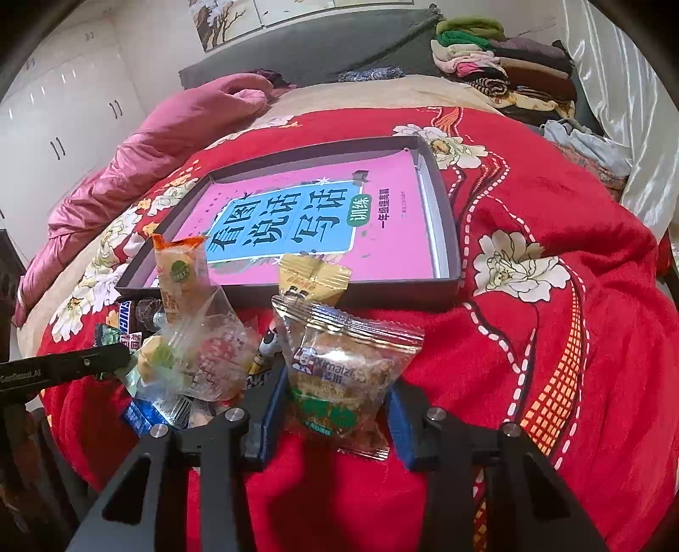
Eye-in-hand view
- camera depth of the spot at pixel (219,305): 137 millimetres.
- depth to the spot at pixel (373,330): 99 millimetres.
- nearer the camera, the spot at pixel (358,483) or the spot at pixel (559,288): The spot at pixel (358,483).
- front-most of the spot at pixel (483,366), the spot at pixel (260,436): The spot at pixel (260,436).
